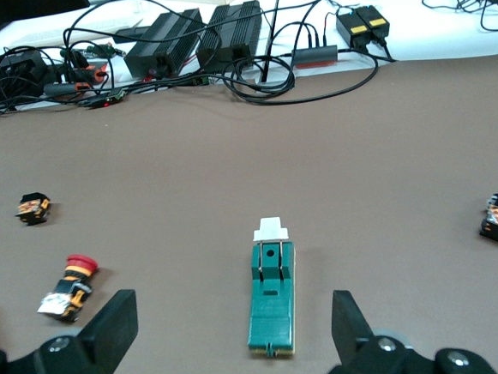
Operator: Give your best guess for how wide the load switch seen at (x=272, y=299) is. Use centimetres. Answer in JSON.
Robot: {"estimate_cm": 4.5}
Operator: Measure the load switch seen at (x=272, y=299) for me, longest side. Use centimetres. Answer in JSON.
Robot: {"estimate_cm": 14.2}
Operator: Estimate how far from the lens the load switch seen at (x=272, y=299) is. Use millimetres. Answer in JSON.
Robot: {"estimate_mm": 342}
